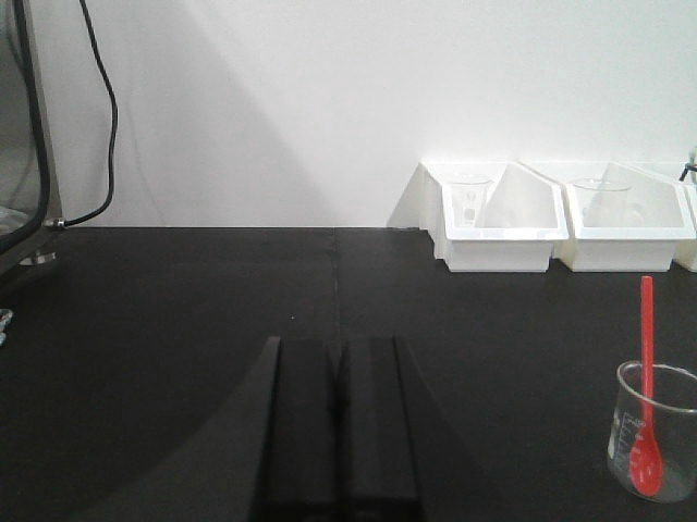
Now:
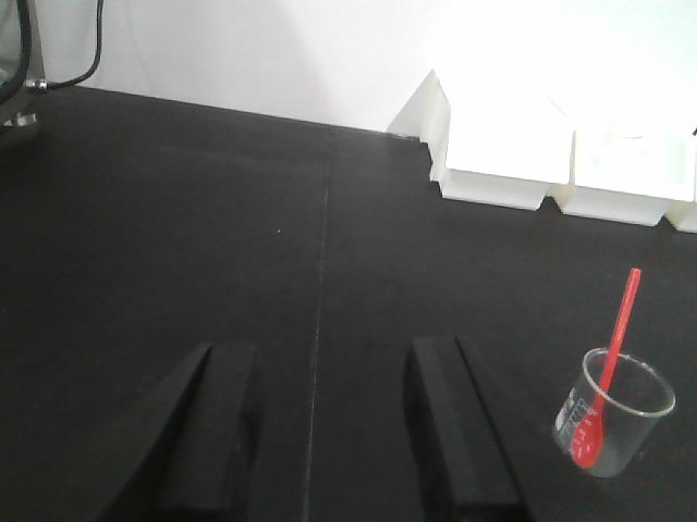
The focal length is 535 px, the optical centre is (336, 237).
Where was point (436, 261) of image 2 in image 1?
[453, 325]
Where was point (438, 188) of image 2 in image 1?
[444, 265]
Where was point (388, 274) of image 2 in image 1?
[407, 341]
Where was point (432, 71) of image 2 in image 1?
[420, 164]
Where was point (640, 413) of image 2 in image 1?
[690, 411]
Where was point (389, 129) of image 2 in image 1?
[389, 224]
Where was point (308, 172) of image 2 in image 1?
[316, 267]
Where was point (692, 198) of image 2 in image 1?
[694, 235]
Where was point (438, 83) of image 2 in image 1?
[426, 172]
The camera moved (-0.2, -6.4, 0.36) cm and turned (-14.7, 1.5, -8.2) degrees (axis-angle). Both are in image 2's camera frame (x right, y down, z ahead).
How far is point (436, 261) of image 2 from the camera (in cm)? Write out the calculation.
In image 1: (453, 325)
Lens distortion: small
With the camera's turn undone = (453, 325) rotated by (14.7, -1.5, 8.2) degrees = (433, 202)
Shift in y = 202 - 261 = -59 px
Pixels from centre = 202 - 237 = -35 px
Depth = (focal length · move down - pixels from centre · move ahead) / shift = (535 · (-6.4) - (-35) · 0.36) / (-59) = (-3424 - (-12.6)) / (-59) = -3411.4 / (-59) = 57.8 cm
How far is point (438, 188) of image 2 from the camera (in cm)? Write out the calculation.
In image 1: (444, 265)
Lens distortion: small
With the camera's turn undone = (444, 265) rotated by (14.7, -1.5, 8.2) degrees = (436, 141)
Shift in y = 141 - 188 = -47 px
Pixels from centre = 141 - 237 = -96 px
Depth = (focal length · move down - pixels from centre · move ahead) / shift = (535 · (-6.4) - (-96) · 0.36) / (-47) = (-3424 - (-34.56)) / (-47) = -3389.44 / (-47) = 72.1 cm
